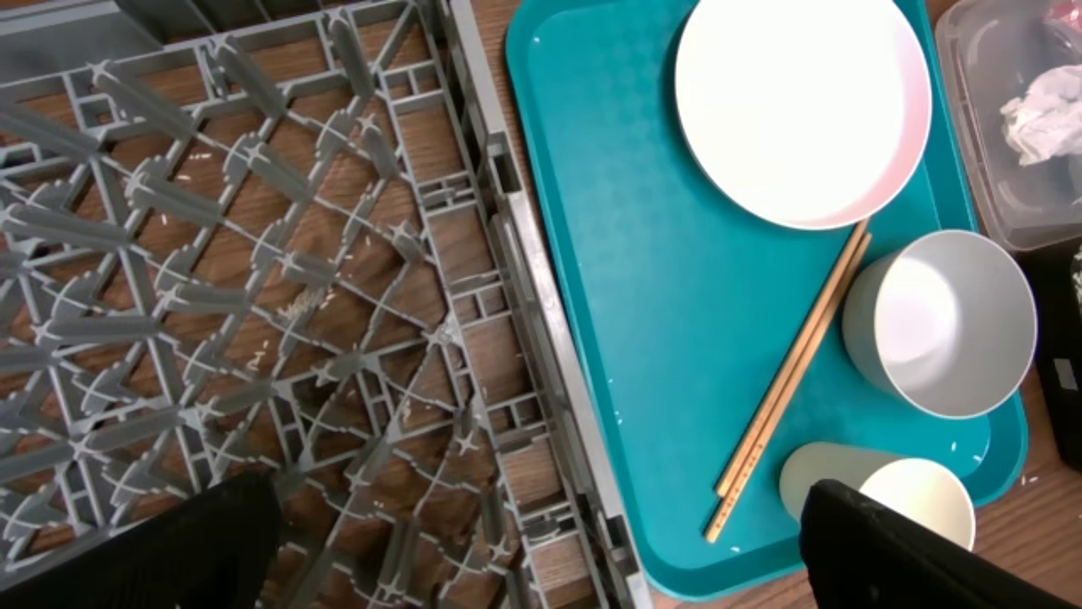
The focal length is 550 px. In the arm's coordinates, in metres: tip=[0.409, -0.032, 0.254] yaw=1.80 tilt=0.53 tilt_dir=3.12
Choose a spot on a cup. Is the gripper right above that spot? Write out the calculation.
Cup: at (940, 312)
Going straight down, the gripper lands at: (483, 380)
Offset right in the image: about 0.328 m
Offset up in the image: about 0.049 m
Image right, in the arm's axes = (cos(yaw), sin(yaw)) = (cos(1.80), sin(1.80)) = (-0.227, 0.974)
Image up, in the arm's axes = (-sin(yaw), cos(yaw)) = (-0.974, -0.227)
Move = offset right * image right + offset up * image up = 0.328 * (-0.227, 0.974) + 0.049 * (-0.974, -0.227) = (-0.122, 0.308) m
Target = tip + move = (0.409, -0.032) + (-0.122, 0.308) = (0.287, 0.276) m
Distance to move = sqrt((-0.122)^2 + 0.308^2) = 0.331 m
Lined up (within 0.02 m)? 0.331 >= 0.02, so no
